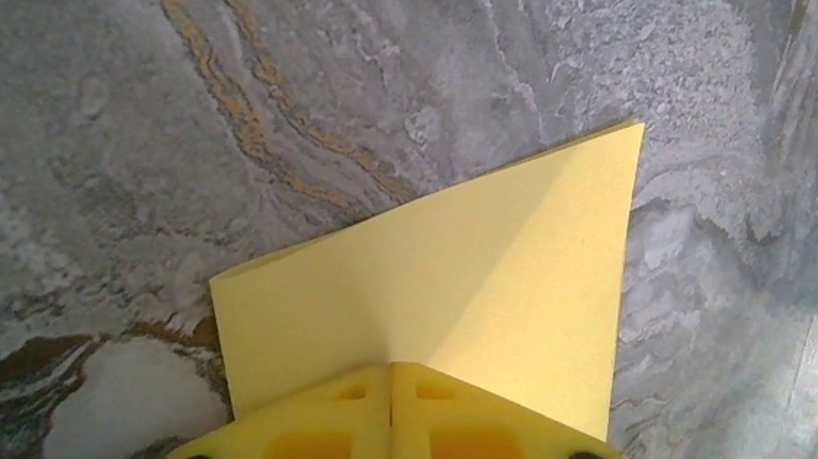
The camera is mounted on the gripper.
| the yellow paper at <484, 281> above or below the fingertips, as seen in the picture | above |
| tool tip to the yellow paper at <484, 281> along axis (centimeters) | 1.8 |
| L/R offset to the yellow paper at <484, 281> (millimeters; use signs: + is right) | 18 |
